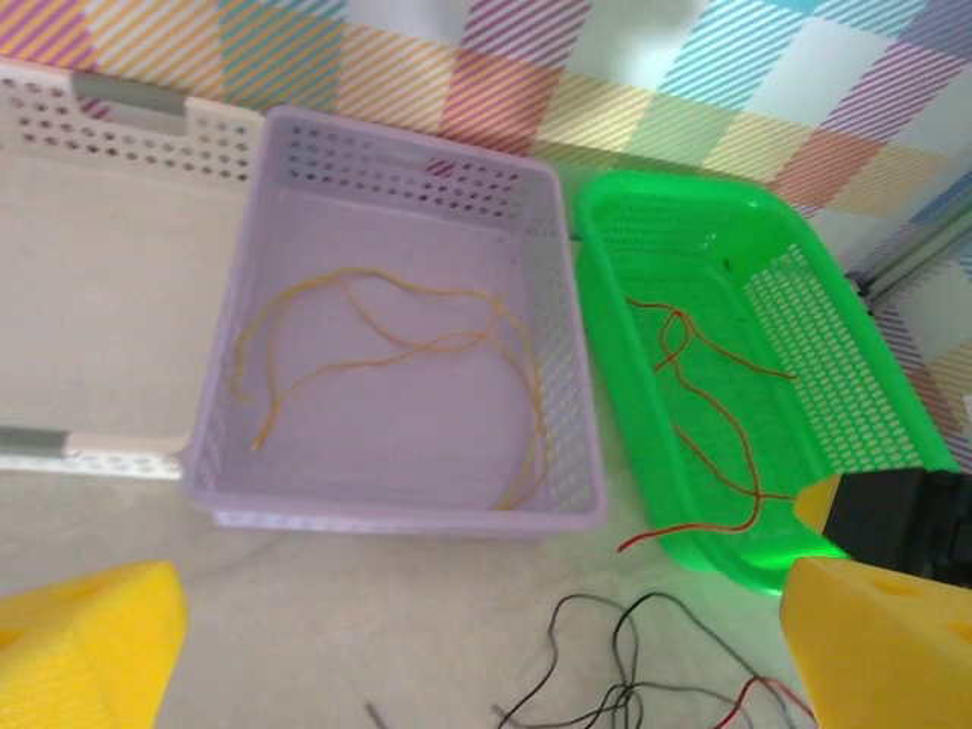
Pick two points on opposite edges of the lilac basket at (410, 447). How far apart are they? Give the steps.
Real size: about 25.2 cm
Opposite edges: (222, 315), (580, 332)
Size in the image = sqrt((580 - 222)^2 + (332 - 315)^2) = 358 px
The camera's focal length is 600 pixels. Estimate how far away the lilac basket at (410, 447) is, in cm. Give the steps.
Depth = focal length * real size / size in the image = 600 * 25.2 / 358 = 42.2 cm
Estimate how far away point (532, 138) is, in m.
0.54
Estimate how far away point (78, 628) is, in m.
0.07
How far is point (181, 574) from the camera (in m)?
0.37
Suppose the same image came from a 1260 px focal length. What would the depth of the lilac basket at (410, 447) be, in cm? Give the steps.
Depth = focal length * real size / size in the image = 1260 * 25.2 / 358 = 88.7 cm
